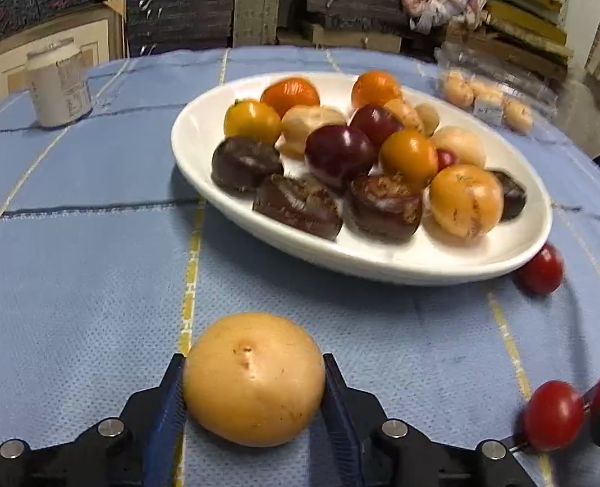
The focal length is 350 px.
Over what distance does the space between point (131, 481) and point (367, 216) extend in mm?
149

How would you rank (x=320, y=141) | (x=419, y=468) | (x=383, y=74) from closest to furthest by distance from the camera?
(x=419, y=468)
(x=320, y=141)
(x=383, y=74)

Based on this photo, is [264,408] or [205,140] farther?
[205,140]

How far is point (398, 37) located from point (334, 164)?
4.206 feet

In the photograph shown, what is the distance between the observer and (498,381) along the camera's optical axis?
0.443 feet

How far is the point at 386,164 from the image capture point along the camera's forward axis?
20.0 cm

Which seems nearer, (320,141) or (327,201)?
(327,201)

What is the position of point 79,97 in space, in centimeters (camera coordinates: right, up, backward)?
(-22.1, 16.0, -28.3)

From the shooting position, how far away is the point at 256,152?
187 millimetres

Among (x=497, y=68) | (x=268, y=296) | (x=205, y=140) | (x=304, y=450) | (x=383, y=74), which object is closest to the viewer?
(x=304, y=450)

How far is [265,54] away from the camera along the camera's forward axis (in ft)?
1.541

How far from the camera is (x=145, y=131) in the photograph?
0.882 feet

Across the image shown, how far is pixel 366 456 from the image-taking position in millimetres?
68

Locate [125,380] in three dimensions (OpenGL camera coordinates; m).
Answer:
(-0.069, -0.055, -0.118)

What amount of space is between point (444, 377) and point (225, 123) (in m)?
0.191

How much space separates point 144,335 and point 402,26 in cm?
140.4

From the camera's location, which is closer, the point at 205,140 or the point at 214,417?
the point at 214,417

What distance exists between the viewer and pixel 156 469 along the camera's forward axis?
0.064 m

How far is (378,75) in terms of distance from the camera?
269 millimetres

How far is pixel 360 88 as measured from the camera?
274 millimetres

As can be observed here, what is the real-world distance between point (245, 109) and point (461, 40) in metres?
1.265

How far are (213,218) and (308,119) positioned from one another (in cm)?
9.0

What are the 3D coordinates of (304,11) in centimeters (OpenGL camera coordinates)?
(4.9, 92.0, -114.5)
